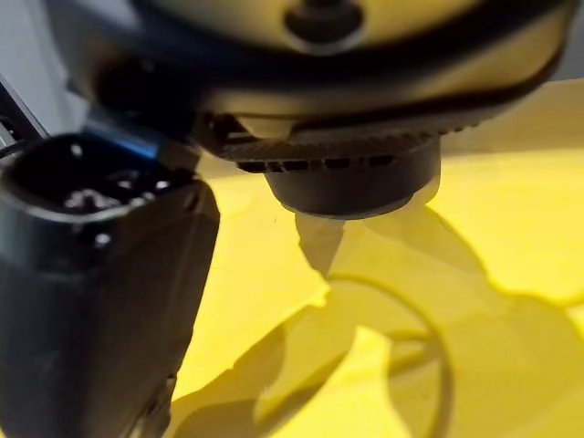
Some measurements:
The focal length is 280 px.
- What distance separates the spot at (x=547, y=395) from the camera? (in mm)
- 90mm
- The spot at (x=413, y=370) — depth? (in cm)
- 10cm
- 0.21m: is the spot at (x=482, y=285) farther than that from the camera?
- nope
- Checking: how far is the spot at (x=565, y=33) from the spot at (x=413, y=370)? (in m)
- 0.11m
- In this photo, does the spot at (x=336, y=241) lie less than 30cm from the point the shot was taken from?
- yep
